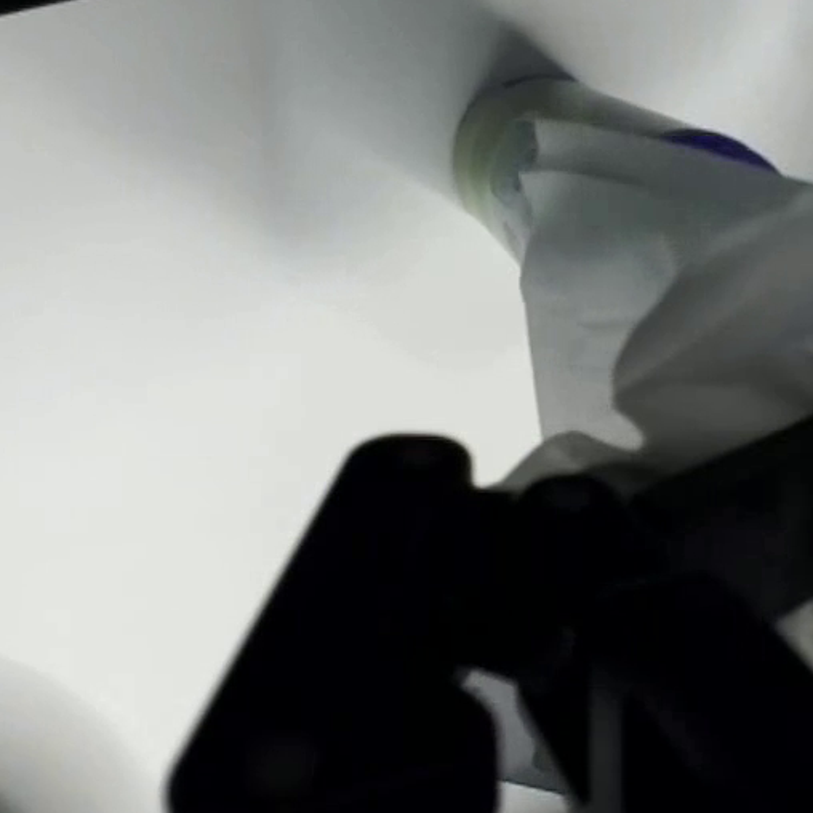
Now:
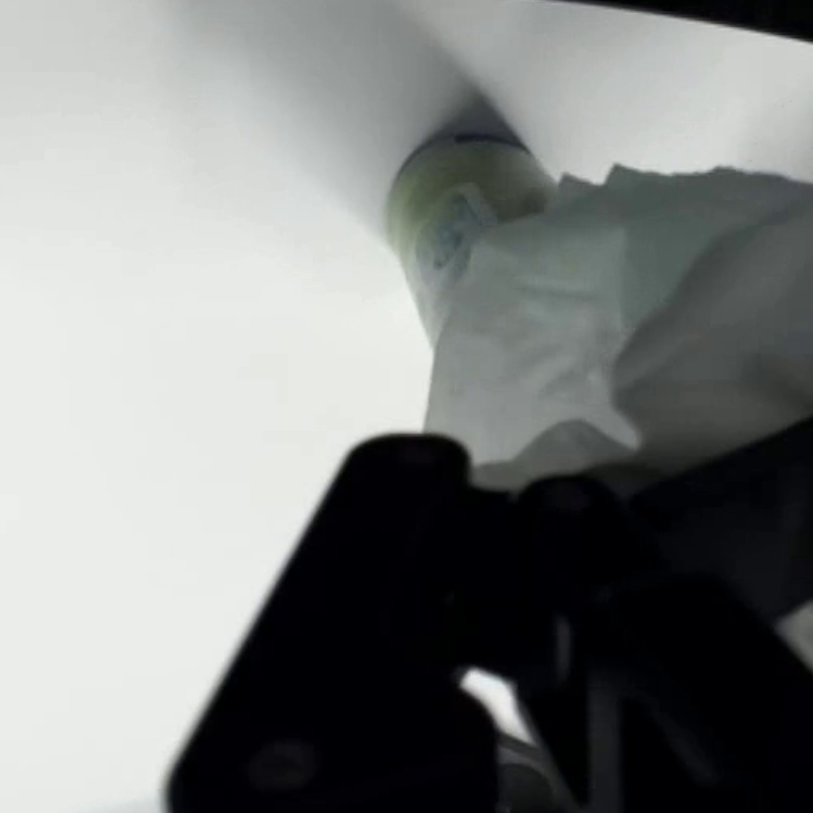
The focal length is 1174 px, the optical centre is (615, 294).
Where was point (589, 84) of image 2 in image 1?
[625, 5]
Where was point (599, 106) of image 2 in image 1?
[640, 23]
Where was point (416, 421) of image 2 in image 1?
[521, 381]
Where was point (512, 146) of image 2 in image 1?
[562, 79]
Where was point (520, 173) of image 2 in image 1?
[574, 104]
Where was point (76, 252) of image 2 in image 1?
[159, 269]
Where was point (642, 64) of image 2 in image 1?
out of view
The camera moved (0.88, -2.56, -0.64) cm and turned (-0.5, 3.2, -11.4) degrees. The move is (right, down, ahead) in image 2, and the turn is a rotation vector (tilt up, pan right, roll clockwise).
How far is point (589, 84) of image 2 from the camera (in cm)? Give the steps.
Same point in image 1: (625, 5)
Lens distortion: small
Without the rotation = (625, 5) rotated by (0.5, -3.2, 11.4) degrees = (618, -5)
Shift in y = -5 − 84 = -89 px
Pixels from centre = -5 − 294 = -299 px
Depth = (focal length × move down − pixels from centre × move ahead) / shift = (1174 × (-2.56) − (-299) × (-0.64)) / (-89) = (-3005.44 − 191.36) / (-89) = -3196.8 / (-89) = 35.9 cm
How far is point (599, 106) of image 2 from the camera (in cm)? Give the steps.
Same point in image 1: (640, 23)
Lens distortion: small
Without the rotation = (640, 23) rotated by (0.5, -3.2, 11.4) degrees = (629, 16)
Shift in y = 16 − 106 = -90 px
Pixels from centre = 16 − 294 = -278 px
Depth = (focal length × move down − pixels from centre × move ahead) / shift = (1174 × (-2.56) − (-278) × (-0.64)) / (-90) = (-3005.44 − 177.92) / (-90) = -3183.36 / (-90) = 35.4 cm
